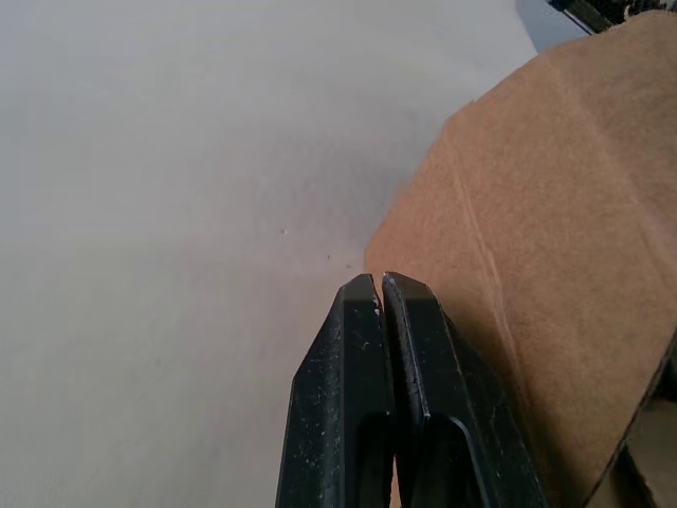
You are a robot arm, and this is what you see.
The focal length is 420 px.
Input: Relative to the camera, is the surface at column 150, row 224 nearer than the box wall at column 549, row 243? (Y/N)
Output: N
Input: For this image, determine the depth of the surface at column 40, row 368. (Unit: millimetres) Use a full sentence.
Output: Relative to the camera, the surface at column 40, row 368 sits at a depth of 94 millimeters.
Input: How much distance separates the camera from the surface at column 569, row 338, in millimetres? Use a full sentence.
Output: The surface at column 569, row 338 is at a depth of 66 millimeters.
